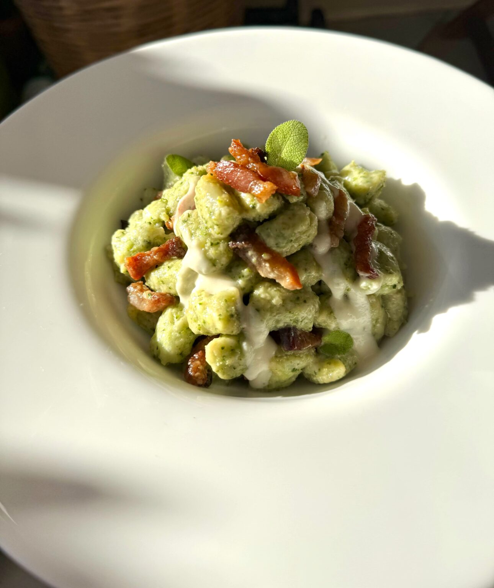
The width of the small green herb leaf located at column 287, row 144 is 0.7 in.
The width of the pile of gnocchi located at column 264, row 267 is 4.9 in.
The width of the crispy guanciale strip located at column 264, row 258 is 0.4 in.
